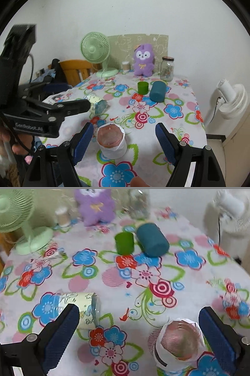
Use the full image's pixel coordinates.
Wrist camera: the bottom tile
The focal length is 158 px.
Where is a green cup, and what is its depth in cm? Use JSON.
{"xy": [124, 242], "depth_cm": 39.5}
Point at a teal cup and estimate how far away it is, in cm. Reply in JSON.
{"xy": [153, 240], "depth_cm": 38.4}
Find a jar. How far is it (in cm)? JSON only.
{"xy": [139, 199], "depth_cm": 52.5}
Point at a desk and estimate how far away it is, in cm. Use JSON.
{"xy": [95, 278], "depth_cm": 36.1}
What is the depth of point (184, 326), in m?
0.19
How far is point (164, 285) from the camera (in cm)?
33.6
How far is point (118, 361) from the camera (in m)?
0.22
